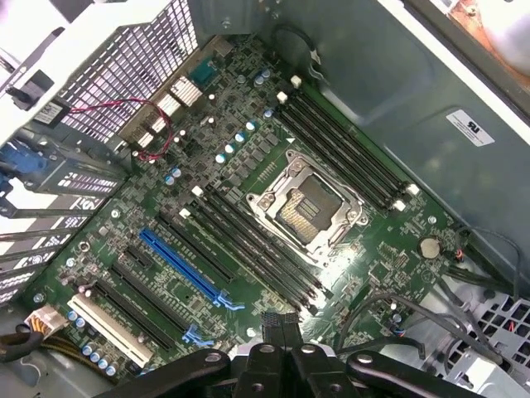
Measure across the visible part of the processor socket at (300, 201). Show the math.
True size ≈ 8.4 cm
Opposite edges: (274, 180), (343, 236)
Apparent size = √((343 − 274)² + (236 − 180)²) = 89 px
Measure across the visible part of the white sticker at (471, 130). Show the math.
True size ≈ 3.0 cm
Opposite edges: (453, 113), (486, 144)
Apparent size = √((486 − 453)² + (144 − 113)²) = 45 px
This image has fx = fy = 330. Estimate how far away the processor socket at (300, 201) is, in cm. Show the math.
Distance = focal length × true size ÷ apparent size = 330 × 8.4 ÷ 89 = 31.1 cm
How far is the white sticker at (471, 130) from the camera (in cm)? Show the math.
Distance = focal length × true size ÷ apparent size = 330 × 3.0 ÷ 45 = 22.0 cm
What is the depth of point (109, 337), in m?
0.280
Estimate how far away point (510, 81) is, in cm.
16.8
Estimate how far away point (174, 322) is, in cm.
29.3
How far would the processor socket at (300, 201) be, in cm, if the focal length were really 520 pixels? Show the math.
Distance = focal length × true size ÷ apparent size = 520 × 8.4 ÷ 89 = 49.1 cm
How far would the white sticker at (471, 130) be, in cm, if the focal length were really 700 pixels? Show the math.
Distance = focal length × true size ÷ apparent size = 700 × 3.0 ÷ 45 = 46.7 cm
